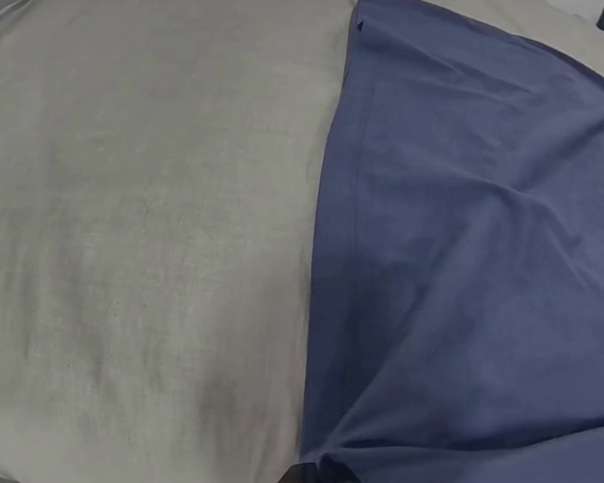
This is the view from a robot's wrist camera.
- i need the depth for the spot at pixel (x=565, y=258)
In mm, please. Just the number.
= 167
- Quick sanity check: the spot at pixel (x=78, y=437) more than 300 mm out from the camera?
= no
- At what distance from the camera does the spot at pixel (x=488, y=408) appear (mm)? Just the number.
= 128
- how far away is the spot at pixel (x=430, y=392) from the camera in this shot
In mm, please. Just the number.
= 129
